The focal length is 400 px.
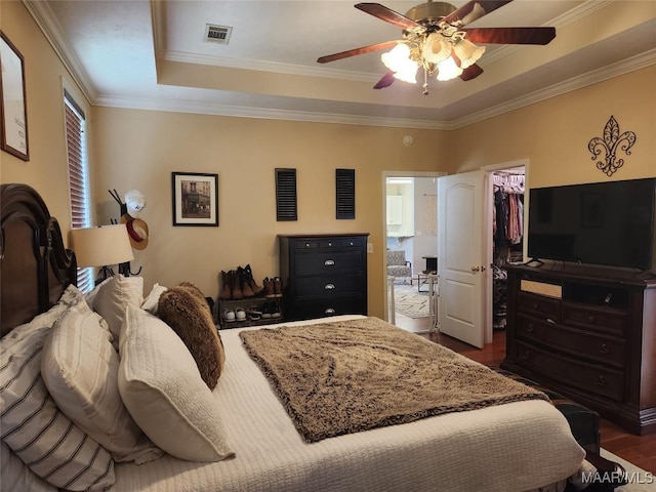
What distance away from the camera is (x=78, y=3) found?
2.06m

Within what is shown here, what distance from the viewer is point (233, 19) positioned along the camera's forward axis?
2848mm

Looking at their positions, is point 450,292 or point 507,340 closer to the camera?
point 507,340

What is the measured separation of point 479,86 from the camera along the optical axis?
12.3ft

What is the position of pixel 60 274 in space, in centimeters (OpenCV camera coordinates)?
(-141, 15, 212)

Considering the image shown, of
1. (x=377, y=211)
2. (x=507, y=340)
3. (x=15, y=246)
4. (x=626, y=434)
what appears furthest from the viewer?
(x=377, y=211)

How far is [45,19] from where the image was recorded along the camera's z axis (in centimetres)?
214

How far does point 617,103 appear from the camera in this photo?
309cm

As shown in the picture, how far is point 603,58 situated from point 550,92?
636mm

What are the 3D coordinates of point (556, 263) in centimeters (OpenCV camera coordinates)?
(204, 16, 358)

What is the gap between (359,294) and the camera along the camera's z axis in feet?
13.8

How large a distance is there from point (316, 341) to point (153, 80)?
98.4 inches

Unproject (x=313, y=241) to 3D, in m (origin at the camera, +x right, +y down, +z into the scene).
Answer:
(-0.15, -0.05, 4.00)

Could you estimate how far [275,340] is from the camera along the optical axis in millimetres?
2488

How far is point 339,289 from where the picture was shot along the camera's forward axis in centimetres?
411

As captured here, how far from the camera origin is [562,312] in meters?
3.17

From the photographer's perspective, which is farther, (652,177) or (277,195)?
(277,195)

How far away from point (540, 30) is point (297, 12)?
5.24 feet

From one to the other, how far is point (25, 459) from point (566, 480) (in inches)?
75.1

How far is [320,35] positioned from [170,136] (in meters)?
1.79

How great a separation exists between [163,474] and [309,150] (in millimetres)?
3657

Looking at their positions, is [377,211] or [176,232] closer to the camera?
[176,232]

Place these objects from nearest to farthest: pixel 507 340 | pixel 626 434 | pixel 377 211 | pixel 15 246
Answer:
pixel 15 246 → pixel 626 434 → pixel 507 340 → pixel 377 211
